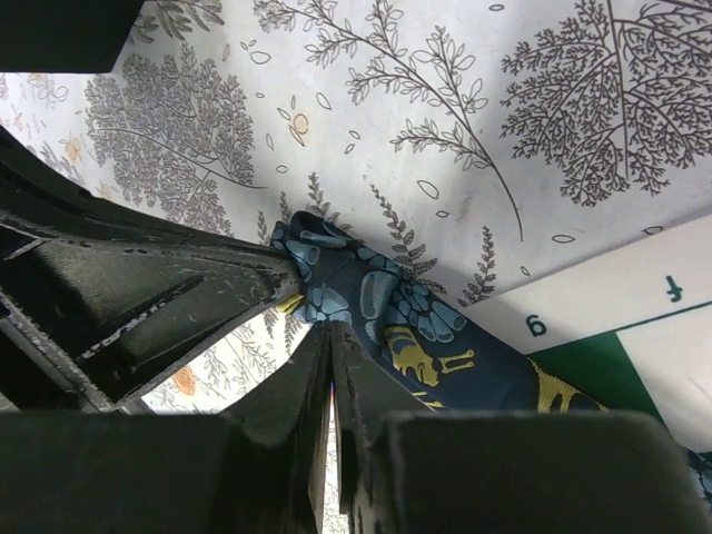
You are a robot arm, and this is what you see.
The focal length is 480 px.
Prompt: Distance of the spot at <225, 208> from the lens?
A: 226 mm B: 105 mm C: 48 mm D: 22 mm
Response: A

Prompt: Distance of the spot at <337, 206> from the lens?
A: 183 mm B: 303 mm
Response: A

Prompt: Distance of the spot at <500, 267> from the lens?
A: 281 mm B: 150 mm C: 80 mm D: 529 mm
Response: B

Prompt: Distance of the spot at <689, 296> from the lens?
A: 120 mm B: 66 mm C: 36 mm
Response: A

Prompt: Distance of the spot at <357, 177> from the lens?
A: 174 mm B: 98 mm C: 56 mm D: 307 mm
Response: A

Prompt: Distance of the spot at <77, 52> from the lens?
A: 30 mm B: 229 mm C: 116 mm D: 59 mm
Response: B

Prompt: What depth would a depth sensor at the camera report for the spot at <685, 307>?
A: 431 mm B: 282 mm C: 185 mm D: 121 mm
Response: D

